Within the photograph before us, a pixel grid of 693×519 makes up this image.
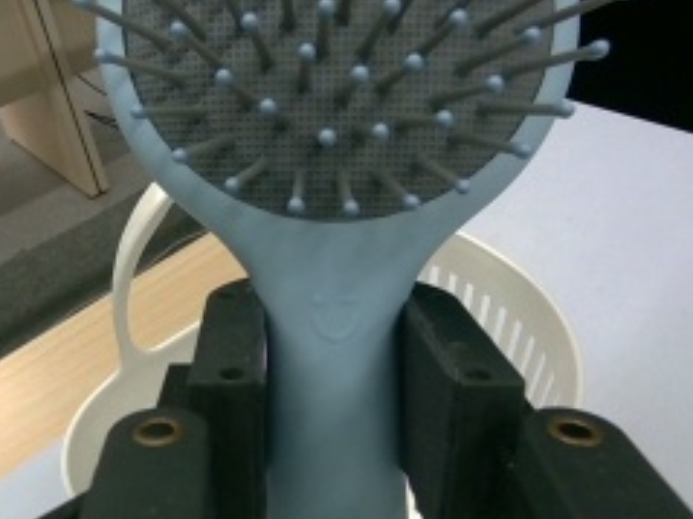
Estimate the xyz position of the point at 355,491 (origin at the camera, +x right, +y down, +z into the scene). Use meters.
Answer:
(0.001, 0.035, 0.093)

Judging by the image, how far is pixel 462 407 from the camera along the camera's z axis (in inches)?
3.02

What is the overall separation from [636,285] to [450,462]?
32.8 centimetres

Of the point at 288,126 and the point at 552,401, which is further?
the point at 552,401

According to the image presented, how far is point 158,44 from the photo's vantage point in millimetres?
83

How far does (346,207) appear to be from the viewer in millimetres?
84

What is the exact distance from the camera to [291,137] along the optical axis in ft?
0.288

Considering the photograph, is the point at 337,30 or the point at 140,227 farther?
the point at 140,227

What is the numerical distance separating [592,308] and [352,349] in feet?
0.974

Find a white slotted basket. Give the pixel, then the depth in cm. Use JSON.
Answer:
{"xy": [514, 337], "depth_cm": 23.3}

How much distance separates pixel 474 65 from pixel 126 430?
0.064 meters

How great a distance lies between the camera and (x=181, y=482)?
0.061 metres

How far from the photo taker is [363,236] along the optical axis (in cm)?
9.0

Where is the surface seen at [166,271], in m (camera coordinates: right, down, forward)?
(-0.125, 0.008, 0.425)

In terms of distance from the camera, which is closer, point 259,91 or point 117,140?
point 259,91

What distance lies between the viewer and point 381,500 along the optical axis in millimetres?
95

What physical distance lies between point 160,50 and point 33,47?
5.007ft

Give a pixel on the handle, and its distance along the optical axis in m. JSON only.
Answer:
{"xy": [337, 418], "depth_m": 0.093}

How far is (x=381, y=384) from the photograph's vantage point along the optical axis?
95mm
